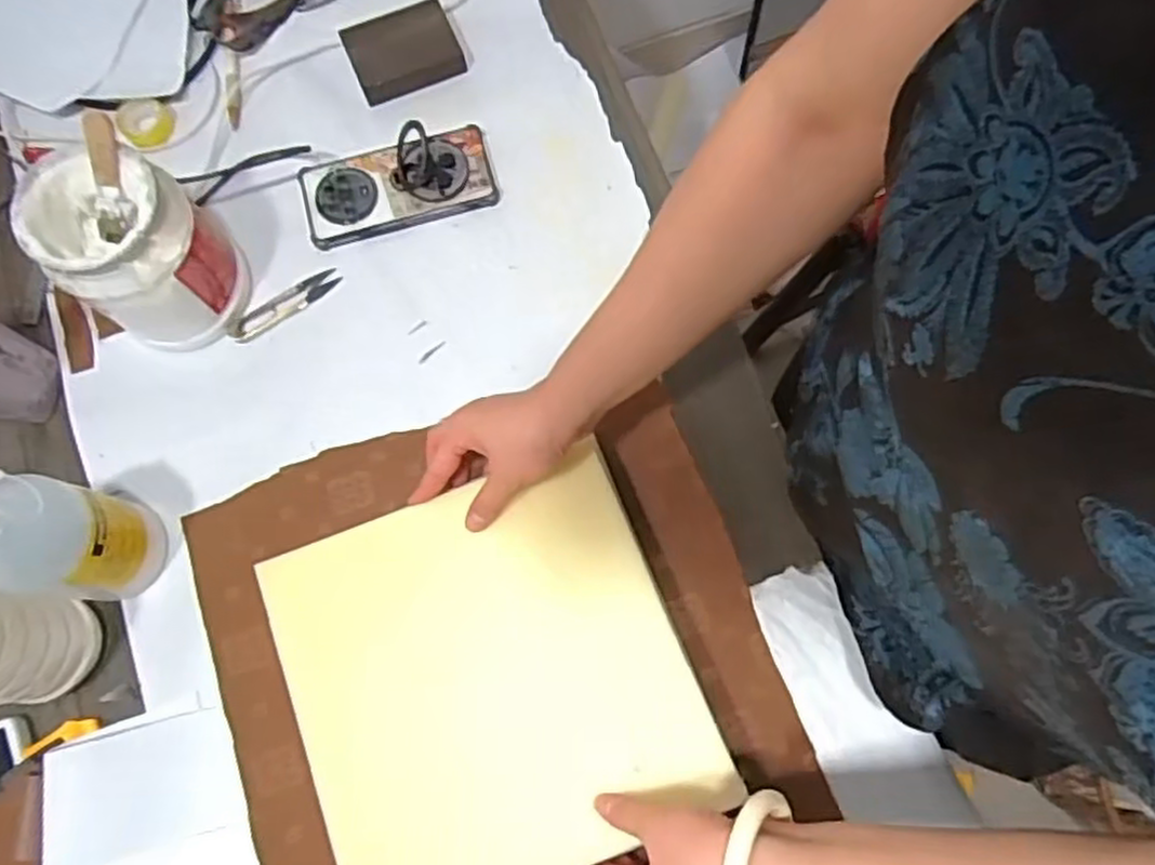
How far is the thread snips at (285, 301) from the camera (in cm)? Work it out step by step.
Edge pixels: (232, 338), (338, 275)
Physical size across the view ≈ 10.9 cm
Size in the image = √((338 - 232)² + (338 - 275)²) = 123 px
Focal length ≈ 780 px
Distance = focal length · physical size / size in the image = 780 · 10.9 / 123 = 69.1 cm
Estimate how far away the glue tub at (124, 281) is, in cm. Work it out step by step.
Edge pixels: (21, 176), (240, 315)
Physical size across the view ≈ 20.6 cm
Size in the image = √((240 - 21)² + (315 - 176)²) = 259 px
Distance = focal length · physical size / size in the image = 780 · 20.6 / 259 = 62.0 cm
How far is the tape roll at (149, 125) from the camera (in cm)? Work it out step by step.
Edge pixels: (114, 120), (176, 120)
Physical size across the view ≈ 6.0 cm
Size in the image = 176 - 114 = 62 px
Distance = focal length · physical size / size in the image = 780 · 6.0 / 62 = 75.5 cm
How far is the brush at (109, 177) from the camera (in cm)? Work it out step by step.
Edge pixels: (98, 110), (119, 243)
Physical size across the view ≈ 10.1 cm
Size in the image = √((119 - 98)² + (243 - 110)²) = 135 px
Distance = focal length · physical size / size in the image = 780 · 10.1 / 135 = 58.4 cm
